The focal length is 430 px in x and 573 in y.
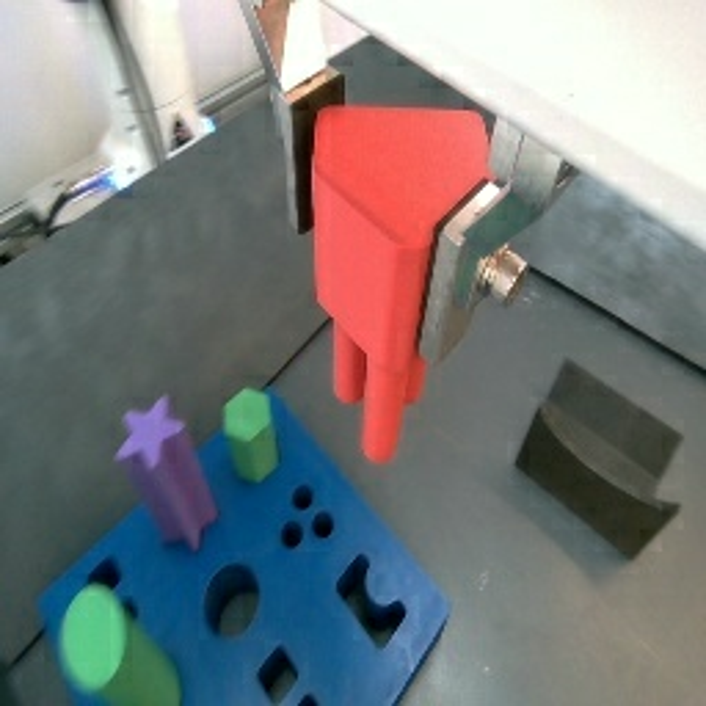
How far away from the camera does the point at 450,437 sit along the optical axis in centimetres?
46.5

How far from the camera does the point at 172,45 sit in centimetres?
50.7

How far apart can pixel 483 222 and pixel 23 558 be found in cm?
42.6

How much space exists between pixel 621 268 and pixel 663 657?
13.26 inches

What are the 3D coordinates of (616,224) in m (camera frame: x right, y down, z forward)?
(0.345, -0.125, 0.543)

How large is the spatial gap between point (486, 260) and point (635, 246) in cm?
53.8

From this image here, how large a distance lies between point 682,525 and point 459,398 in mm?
227

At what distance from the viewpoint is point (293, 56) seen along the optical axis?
0.430 ft

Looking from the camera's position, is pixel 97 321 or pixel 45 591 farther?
pixel 97 321

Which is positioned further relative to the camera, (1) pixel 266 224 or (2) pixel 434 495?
(1) pixel 266 224

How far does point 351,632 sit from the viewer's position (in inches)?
12.61

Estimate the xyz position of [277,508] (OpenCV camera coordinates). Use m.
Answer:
(-0.058, 0.099, 0.371)

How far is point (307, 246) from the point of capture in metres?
0.53

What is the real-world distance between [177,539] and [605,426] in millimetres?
428

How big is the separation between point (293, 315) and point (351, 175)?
39.6 cm

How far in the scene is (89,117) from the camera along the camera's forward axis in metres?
0.73

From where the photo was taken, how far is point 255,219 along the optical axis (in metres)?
0.49

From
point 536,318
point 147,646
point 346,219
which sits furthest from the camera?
point 536,318

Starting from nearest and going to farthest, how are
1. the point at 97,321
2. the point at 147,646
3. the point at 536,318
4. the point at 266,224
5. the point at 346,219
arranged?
1. the point at 346,219
2. the point at 147,646
3. the point at 97,321
4. the point at 266,224
5. the point at 536,318

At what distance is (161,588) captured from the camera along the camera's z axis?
0.34 meters

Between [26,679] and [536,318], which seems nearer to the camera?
[26,679]

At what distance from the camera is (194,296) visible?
1.475 ft

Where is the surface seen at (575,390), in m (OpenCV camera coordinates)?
(0.249, 0.028, 0.465)
